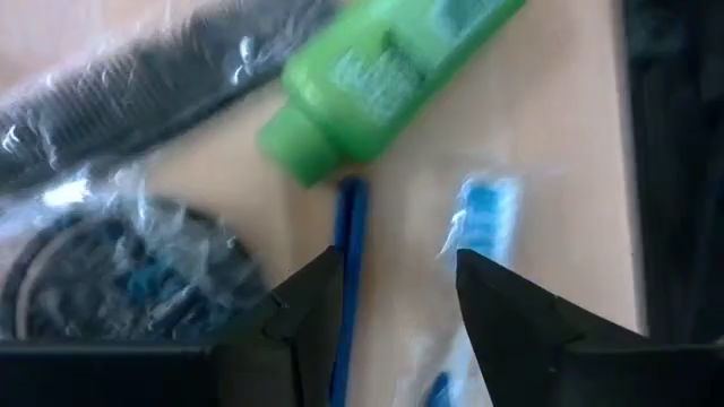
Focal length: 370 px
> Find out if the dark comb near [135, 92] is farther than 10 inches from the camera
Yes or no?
no
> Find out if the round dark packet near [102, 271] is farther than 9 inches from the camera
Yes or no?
no
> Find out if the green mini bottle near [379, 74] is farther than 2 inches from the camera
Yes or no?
yes
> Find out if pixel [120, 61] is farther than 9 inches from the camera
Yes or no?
no
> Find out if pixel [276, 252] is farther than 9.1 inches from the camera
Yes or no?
no
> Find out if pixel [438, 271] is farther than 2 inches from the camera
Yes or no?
yes
